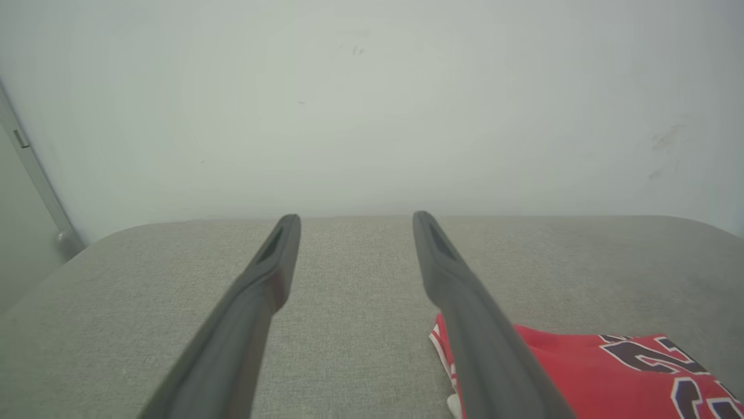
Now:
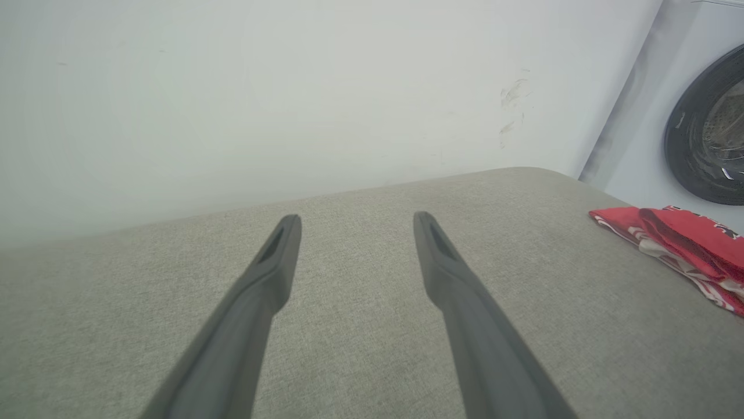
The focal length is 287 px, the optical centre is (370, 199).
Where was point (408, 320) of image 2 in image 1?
[555, 320]
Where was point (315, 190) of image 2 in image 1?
[450, 211]
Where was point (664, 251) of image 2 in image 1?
out of view
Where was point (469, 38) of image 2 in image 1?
[621, 85]
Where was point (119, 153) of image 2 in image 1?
[321, 167]
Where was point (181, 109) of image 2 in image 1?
[367, 139]
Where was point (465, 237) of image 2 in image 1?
[607, 269]
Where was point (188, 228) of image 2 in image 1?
[374, 225]
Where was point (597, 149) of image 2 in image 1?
out of view
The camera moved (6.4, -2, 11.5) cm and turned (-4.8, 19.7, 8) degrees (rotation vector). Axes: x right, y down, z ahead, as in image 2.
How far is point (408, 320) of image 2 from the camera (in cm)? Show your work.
In image 1: (555, 320)
Lens distortion: small
Without the rotation = (555, 320) rotated by (4.8, -19.7, -8) degrees = (445, 262)
Disparity in y = 262 - 320 = -58 px
Pixels from centre = 262 - 199 = 63 px
Depth = (focal length * move down - pixels from centre * move ahead) / disparity = (287 * (-2) - 63 * 11.5) / (-58) = (-574 - 724.5) / (-58) = -1298.5 / (-58) = 22.4 cm
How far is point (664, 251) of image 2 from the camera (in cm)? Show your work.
In image 1: out of view, so can't triangulate
Depth ≈ 31.8 cm
